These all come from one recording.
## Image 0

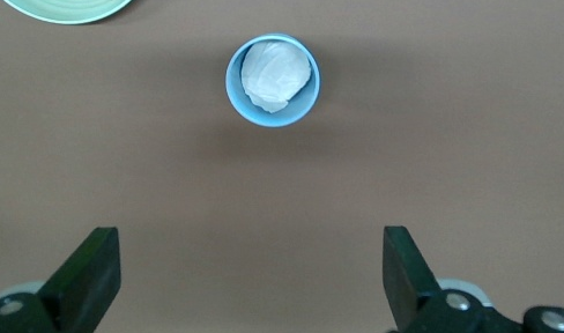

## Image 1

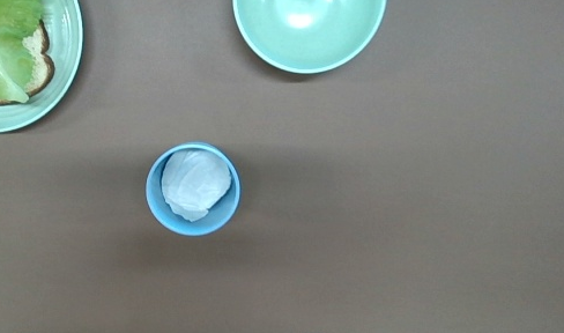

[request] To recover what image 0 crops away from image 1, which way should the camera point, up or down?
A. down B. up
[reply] B
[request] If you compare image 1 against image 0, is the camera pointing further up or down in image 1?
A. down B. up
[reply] B
